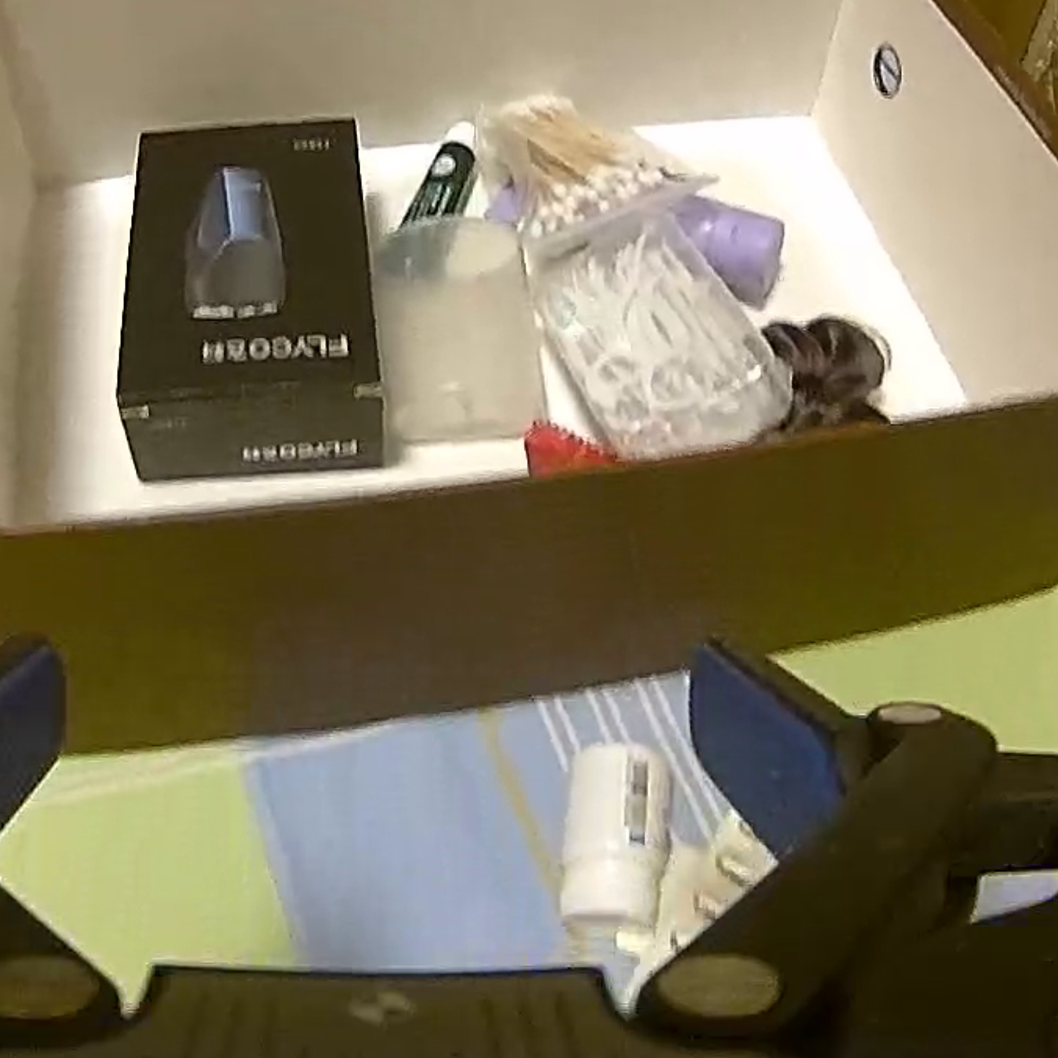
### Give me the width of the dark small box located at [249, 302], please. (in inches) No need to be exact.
3 in

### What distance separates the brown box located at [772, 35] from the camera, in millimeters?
451 mm

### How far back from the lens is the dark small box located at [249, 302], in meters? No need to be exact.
0.36 m

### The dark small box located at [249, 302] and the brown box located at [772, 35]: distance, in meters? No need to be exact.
0.25 m

